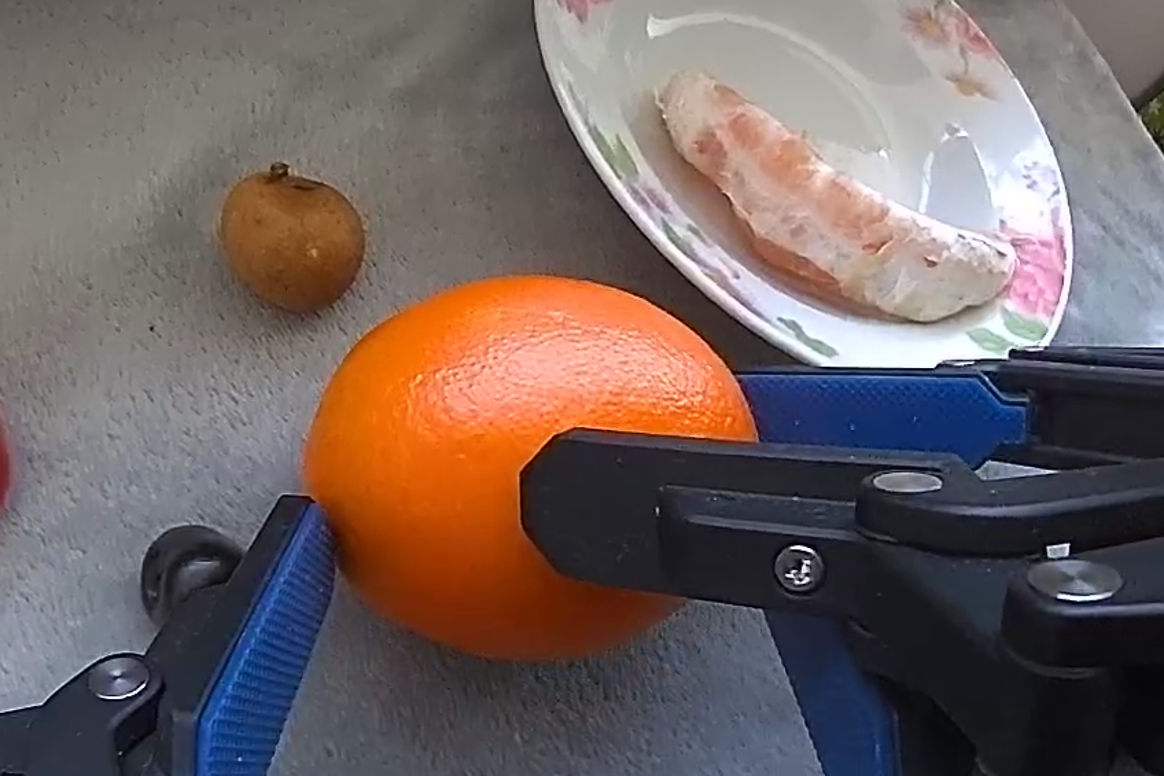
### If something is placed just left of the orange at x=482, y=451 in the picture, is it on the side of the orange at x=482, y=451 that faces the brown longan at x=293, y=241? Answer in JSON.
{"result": "yes"}

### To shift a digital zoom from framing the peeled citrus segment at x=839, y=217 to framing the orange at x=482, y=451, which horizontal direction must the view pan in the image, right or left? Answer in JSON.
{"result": "left"}

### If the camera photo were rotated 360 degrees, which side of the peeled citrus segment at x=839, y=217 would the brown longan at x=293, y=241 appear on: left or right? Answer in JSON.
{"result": "left"}

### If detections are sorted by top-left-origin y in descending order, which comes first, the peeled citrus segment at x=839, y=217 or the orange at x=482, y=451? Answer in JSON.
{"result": "the orange"}

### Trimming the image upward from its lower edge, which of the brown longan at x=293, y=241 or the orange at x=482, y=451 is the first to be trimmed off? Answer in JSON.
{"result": "the orange"}

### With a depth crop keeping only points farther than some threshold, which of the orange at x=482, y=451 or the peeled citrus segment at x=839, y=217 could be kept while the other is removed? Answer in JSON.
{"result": "the peeled citrus segment"}

